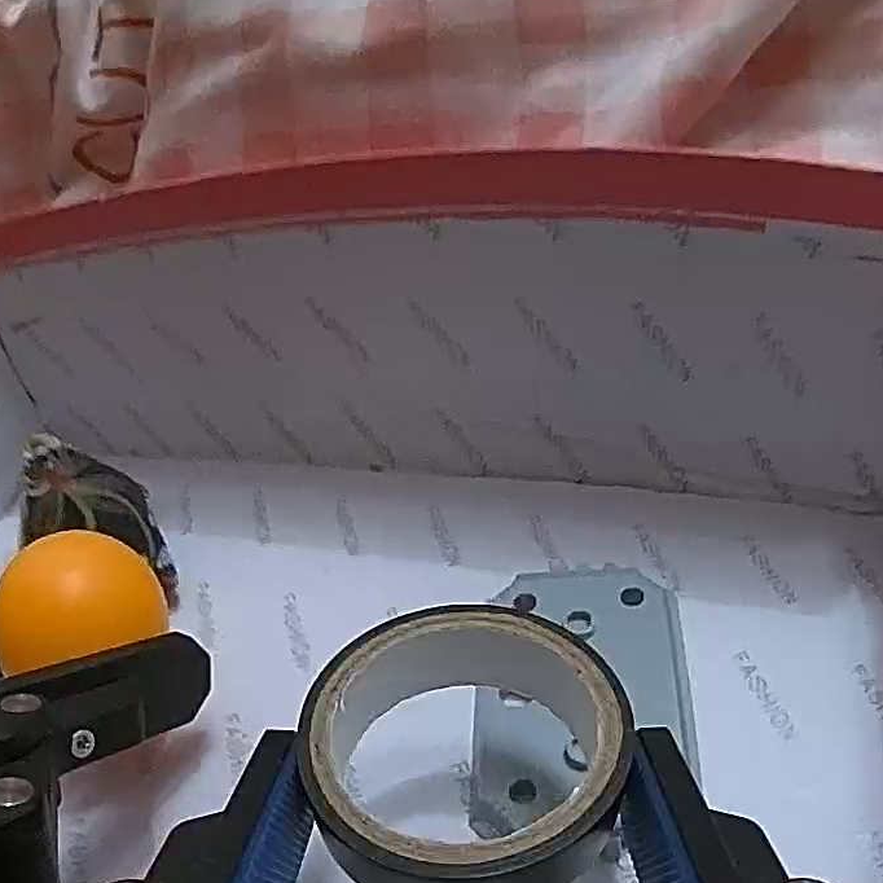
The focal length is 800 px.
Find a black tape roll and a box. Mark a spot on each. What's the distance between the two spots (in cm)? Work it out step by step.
Black tape roll: pixel (416, 654), depth ≈ 12.6 cm
Box: pixel (380, 390), depth ≈ 20.5 cm
Offset in the image plane ≈ 6.0 cm
Depth offset = 20.5 − 12.6 = 7.9 cm
Distance = √(offset in the image plane² + depth offset²) = √(6.0² + 7.9²) = 9.9 cm
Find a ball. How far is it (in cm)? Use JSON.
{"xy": [78, 589], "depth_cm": 14.1}
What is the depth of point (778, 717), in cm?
15.1
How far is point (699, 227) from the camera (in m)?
0.14
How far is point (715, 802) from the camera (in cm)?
14.1
